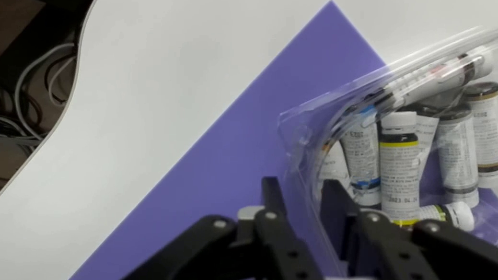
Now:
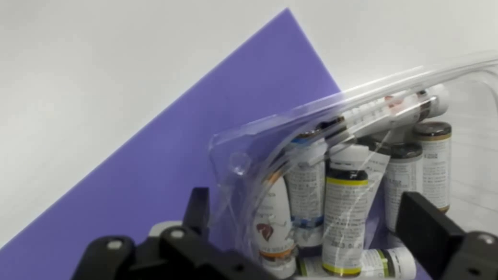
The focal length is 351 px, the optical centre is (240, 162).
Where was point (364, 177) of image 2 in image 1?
[414, 139]
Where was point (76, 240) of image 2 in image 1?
[178, 210]
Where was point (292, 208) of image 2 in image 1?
[350, 172]
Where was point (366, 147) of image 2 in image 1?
[414, 112]
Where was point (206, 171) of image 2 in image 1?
[274, 147]
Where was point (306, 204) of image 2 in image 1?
[363, 168]
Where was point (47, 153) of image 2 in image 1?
[153, 143]
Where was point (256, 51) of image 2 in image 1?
[308, 41]
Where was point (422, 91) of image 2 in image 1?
[464, 55]
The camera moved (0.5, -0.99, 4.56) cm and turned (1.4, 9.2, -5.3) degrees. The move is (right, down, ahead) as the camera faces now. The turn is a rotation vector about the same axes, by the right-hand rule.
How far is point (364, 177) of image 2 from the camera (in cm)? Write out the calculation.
In image 1: (414, 139)
Lens distortion: small
With the camera's turn undone = (414, 139) rotated by (-1.4, -9.2, 5.3) degrees = (349, 161)
Disparity in y = 161 - 177 = -16 px
Pixels from centre = 161 - 162 = -1 px
Depth = (focal length * move down - pixels from centre * move ahead) / disparity = (351 * (-0.99) - (-1) * 4.56) / (-16) = (-347.49 - (-4.56)) / (-16) = -342.93 / (-16) = 21.4 cm
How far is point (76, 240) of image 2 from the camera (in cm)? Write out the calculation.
In image 1: (178, 210)
Lens distortion: small
With the camera's turn undone = (178, 210) rotated by (-1.4, -9.2, 5.3) degrees = (113, 212)
Disparity in x = 113 - 76 = 37 px
Pixels from centre = 113 - 240 = -127 px
Depth = (focal length * move right - pixels from centre * move ahead) / disparity = (351 * 0.5 - (-127) * 4.56) / 37 = (175.5 - (-579.12)) / 37 = 754.62 / 37 = 20.4 cm
